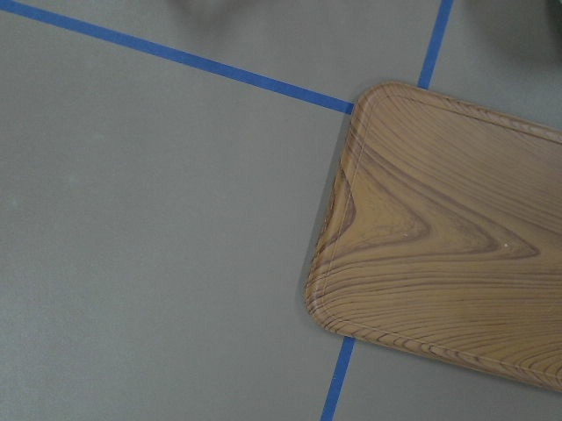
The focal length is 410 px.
Operator: What's the distance to point (419, 69) from the camera position? In cm, please. Digits only.
Robot: 34.5
Operator: camera to point (20, 112) distance pls
In cm, please. Digits only.
Robot: 32.9
Operator: How far into the scene is point (96, 276), counting from the camera? In cm, please. Digits only.
Robot: 33.1
Operator: Let me know the depth of point (109, 182). In cm, please. Digits only.
Robot: 33.2
Operator: So is point (150, 224) further from the camera than 10 cm, would you say?
Robot: yep
Operator: Checking: how far is point (429, 17) from my camera right now? In cm, please. Digits only.
Robot: 34.7
